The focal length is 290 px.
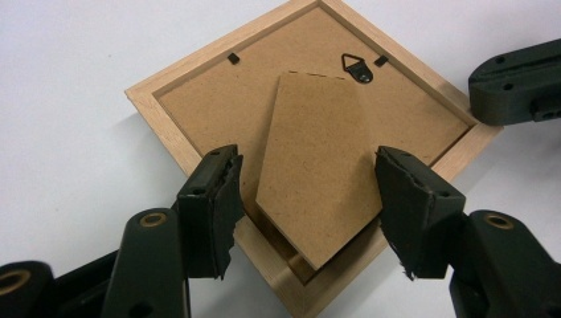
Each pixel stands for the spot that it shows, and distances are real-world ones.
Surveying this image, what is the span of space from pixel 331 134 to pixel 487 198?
100mm

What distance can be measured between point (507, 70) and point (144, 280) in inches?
5.43

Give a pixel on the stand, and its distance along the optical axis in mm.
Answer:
(316,170), 95 mm

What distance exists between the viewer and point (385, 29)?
193mm

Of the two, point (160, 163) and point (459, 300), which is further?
point (160, 163)

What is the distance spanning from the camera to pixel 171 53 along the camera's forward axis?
0.18 m

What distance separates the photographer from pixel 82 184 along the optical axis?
14.2cm

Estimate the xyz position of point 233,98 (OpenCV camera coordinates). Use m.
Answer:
(-0.022, -0.028, 0.133)

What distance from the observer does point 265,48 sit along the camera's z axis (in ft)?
0.48

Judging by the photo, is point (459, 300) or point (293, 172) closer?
point (459, 300)

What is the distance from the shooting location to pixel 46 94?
164mm

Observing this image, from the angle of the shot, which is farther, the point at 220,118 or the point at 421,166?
the point at 220,118

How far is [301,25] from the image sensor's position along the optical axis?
153mm

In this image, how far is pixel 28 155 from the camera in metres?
0.15

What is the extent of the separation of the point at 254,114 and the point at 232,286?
7.6 cm

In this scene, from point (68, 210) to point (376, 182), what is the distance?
141mm

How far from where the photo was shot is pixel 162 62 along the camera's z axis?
17.6cm

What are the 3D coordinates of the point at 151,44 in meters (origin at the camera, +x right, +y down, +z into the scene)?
(-0.082, -0.073, 0.182)

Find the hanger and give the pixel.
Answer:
[357,66]
